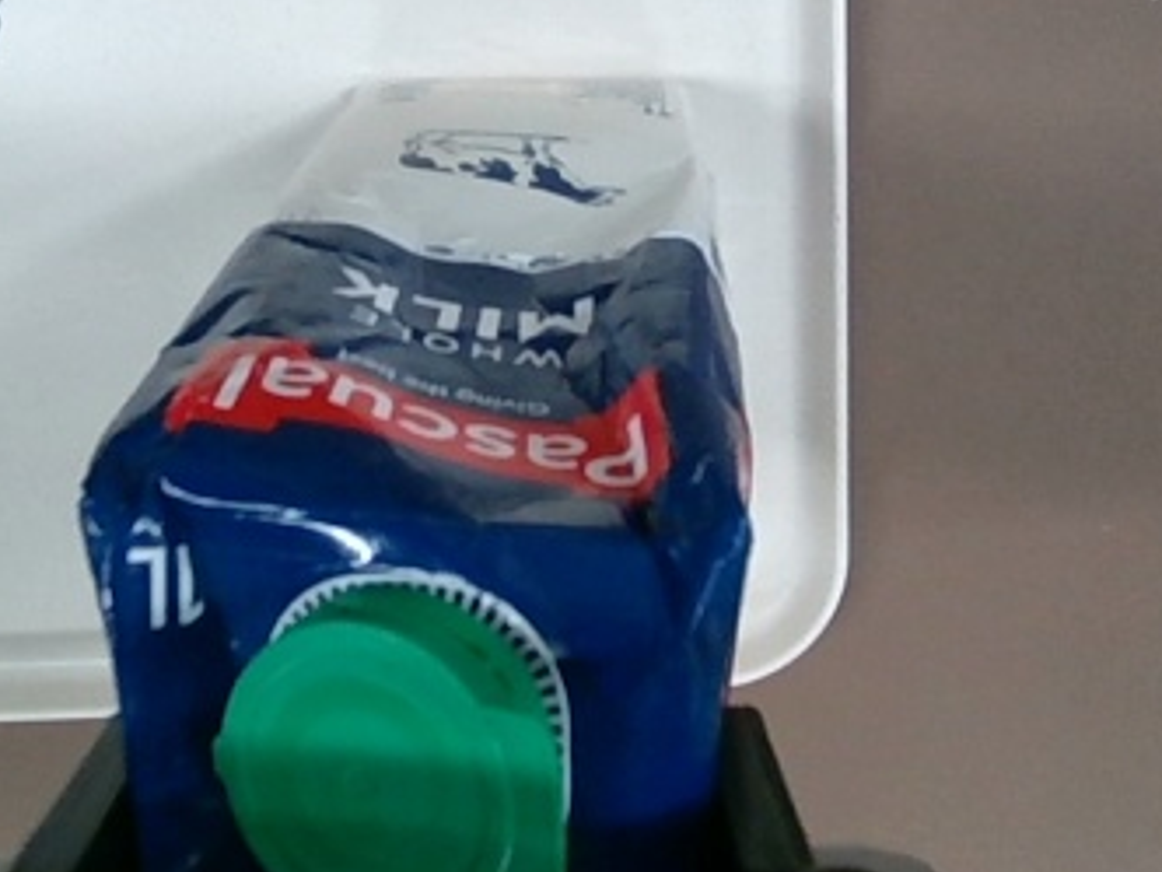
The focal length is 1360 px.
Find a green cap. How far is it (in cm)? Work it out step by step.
Pixel: (393, 772)
Edges: (228, 791), (556, 736)
Size in the image = sqrt((556 - 228)^2 + (791 - 736)^2) = 333 px
Real size ≈ 3.0 cm
Distance from the camera = focal length * real size / size in the image = 1360 * 3.0 / 333 = 12.3 cm
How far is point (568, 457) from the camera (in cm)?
13.0
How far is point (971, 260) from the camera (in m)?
0.319
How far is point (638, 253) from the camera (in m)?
0.183
